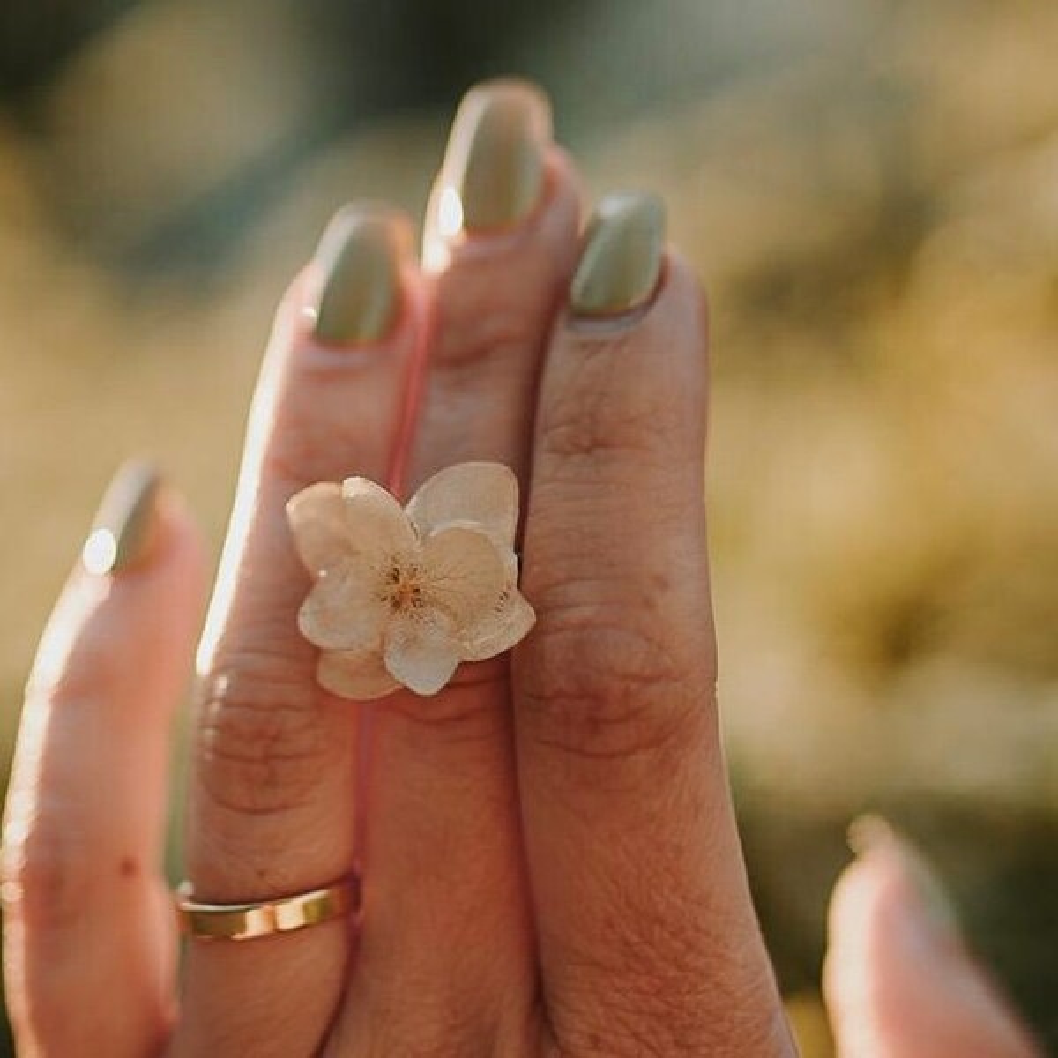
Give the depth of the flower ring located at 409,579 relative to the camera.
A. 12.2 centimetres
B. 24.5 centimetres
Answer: B. 24.5 centimetres
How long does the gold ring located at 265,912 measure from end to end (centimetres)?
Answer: 1.9 centimetres
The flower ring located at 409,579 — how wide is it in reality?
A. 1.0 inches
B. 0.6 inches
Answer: A. 1.0 inches
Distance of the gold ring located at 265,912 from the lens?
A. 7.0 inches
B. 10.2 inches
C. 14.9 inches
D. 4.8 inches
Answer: B. 10.2 inches
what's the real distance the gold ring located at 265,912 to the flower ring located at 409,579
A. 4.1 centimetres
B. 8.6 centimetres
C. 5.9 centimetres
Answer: A. 4.1 centimetres
